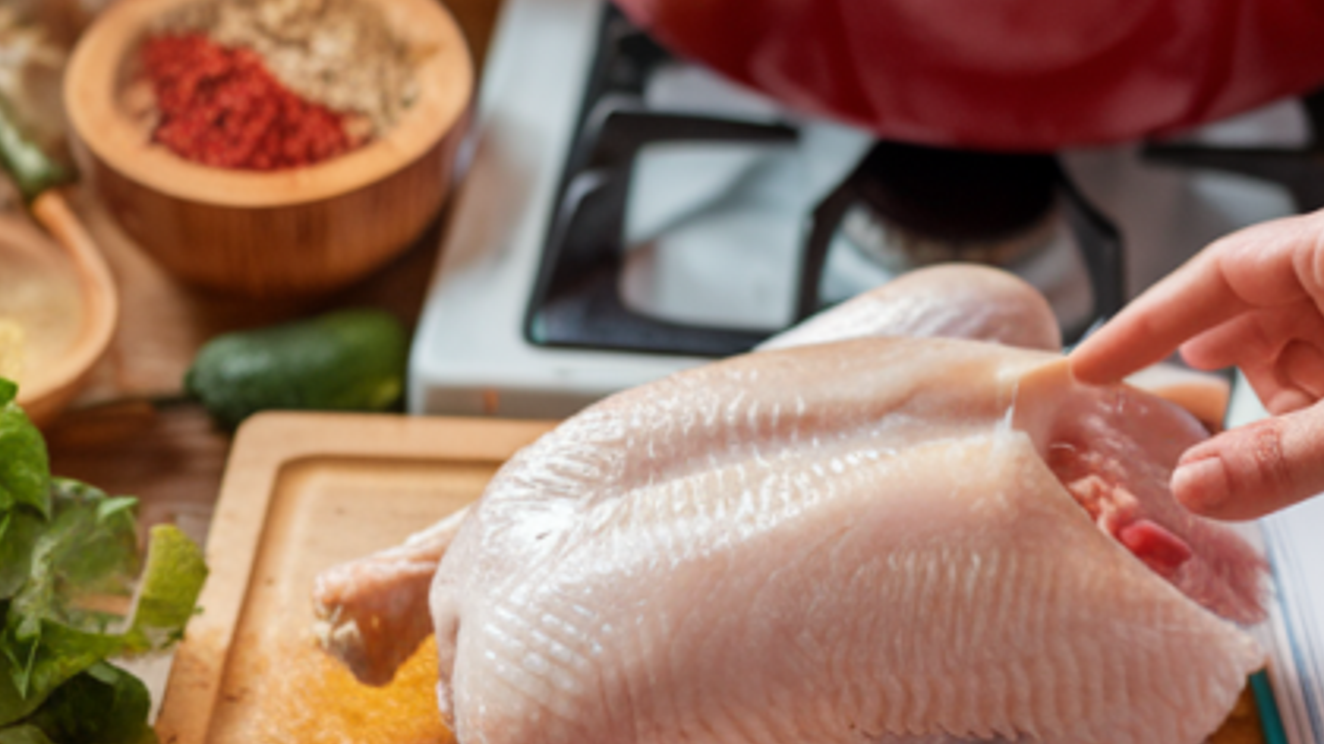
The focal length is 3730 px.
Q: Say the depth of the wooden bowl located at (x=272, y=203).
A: 1.29 m or so.
